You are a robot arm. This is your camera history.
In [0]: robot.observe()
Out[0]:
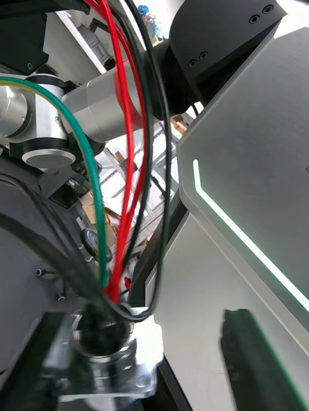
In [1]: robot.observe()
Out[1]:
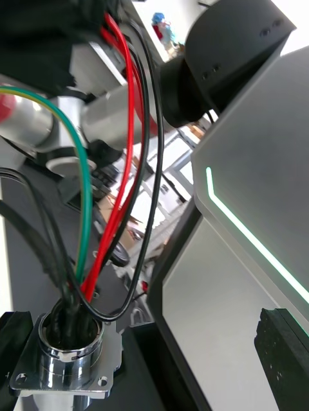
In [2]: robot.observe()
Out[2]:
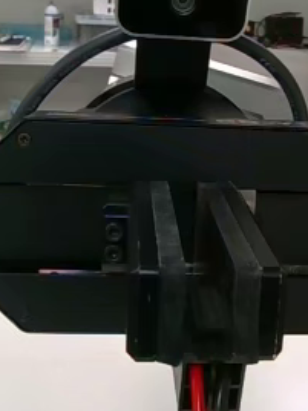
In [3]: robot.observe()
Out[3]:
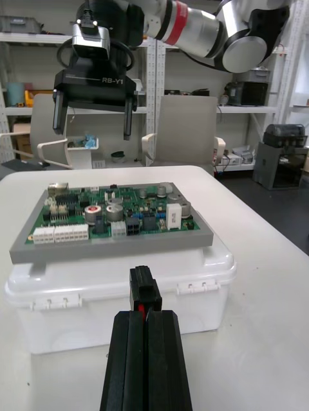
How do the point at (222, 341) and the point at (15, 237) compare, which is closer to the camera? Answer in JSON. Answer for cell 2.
{"result": "point at (222, 341)"}

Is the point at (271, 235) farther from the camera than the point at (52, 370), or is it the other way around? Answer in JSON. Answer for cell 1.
{"result": "point at (271, 235)"}

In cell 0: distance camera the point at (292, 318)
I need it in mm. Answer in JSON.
{"result_mm": 122}

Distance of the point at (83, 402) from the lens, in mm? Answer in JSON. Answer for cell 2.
{"result_mm": 695}

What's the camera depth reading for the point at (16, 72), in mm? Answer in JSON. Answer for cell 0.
{"result_mm": 149}

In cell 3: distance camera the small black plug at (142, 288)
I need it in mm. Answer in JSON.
{"result_mm": 119}

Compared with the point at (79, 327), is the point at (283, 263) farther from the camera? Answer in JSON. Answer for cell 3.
{"result": true}

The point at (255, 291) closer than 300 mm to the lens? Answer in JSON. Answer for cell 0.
{"result": true}

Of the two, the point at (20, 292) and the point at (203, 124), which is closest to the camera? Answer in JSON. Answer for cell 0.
{"result": "point at (203, 124)"}

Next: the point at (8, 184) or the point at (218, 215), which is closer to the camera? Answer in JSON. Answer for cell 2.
{"result": "point at (218, 215)"}

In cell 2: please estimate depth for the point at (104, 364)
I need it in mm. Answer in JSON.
{"result_mm": 765}

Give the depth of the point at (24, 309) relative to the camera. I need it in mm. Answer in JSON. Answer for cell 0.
{"result_mm": 1532}

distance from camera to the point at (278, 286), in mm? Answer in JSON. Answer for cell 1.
{"result_mm": 143}

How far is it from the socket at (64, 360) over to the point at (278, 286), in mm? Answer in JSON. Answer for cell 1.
{"result_mm": 117}

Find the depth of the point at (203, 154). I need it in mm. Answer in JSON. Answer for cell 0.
{"result_mm": 167}

